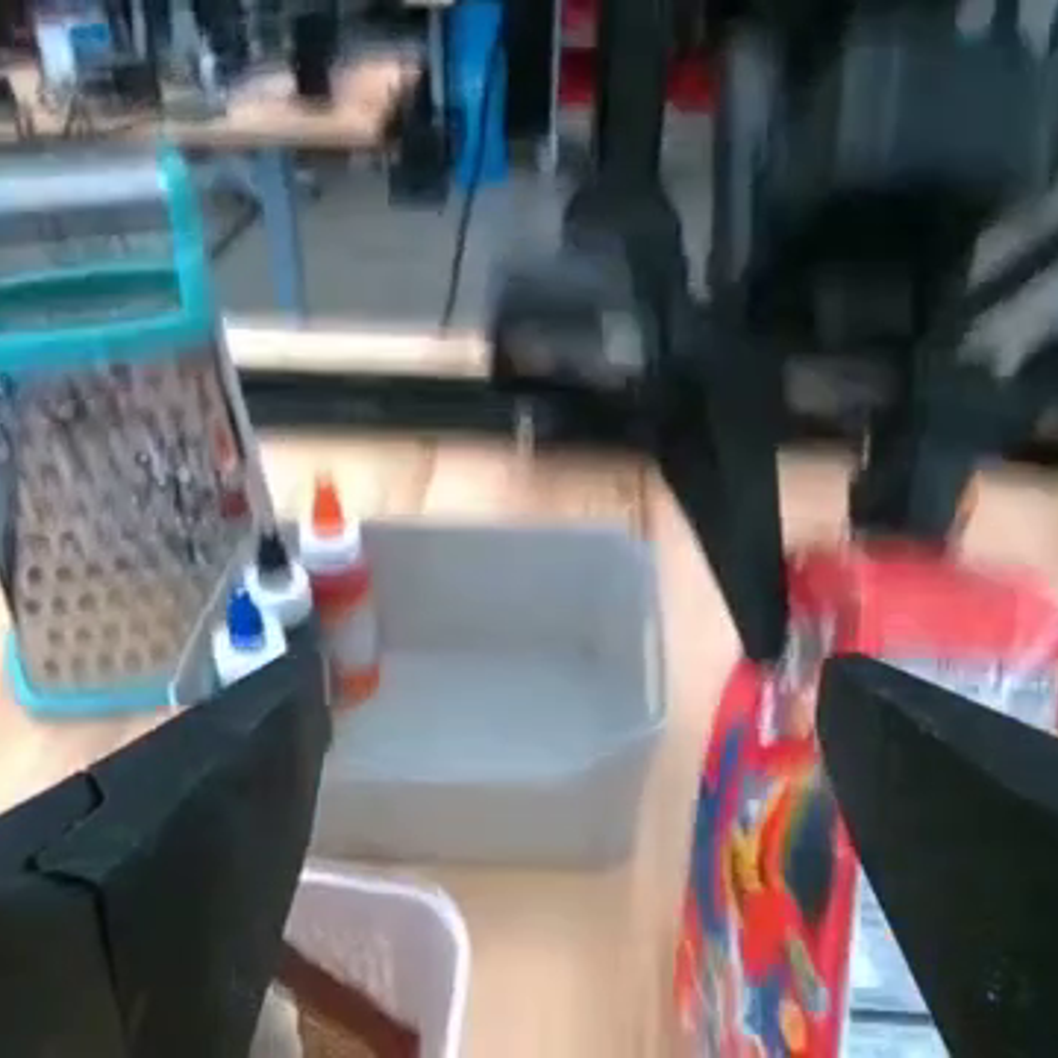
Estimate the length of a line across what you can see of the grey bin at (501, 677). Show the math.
True size ≈ 16.1 cm
Edge pixels: (484, 864), (504, 515)
Size in the image = √((504 - 484)² + (864 - 515)²) = 350 px
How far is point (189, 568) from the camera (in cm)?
45.4
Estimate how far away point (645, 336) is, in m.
0.253
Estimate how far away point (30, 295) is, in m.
0.403
